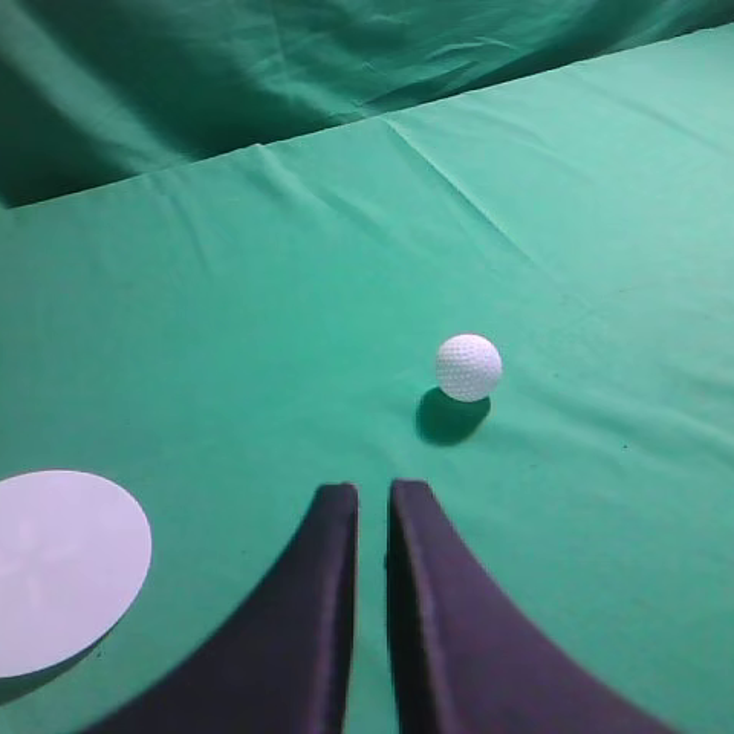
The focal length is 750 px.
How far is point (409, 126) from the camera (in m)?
0.750
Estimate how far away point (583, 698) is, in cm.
6.6
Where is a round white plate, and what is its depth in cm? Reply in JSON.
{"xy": [34, 565], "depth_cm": 38.6}
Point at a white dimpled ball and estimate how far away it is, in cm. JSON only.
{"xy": [470, 360], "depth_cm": 43.2}
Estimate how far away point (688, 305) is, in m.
0.505
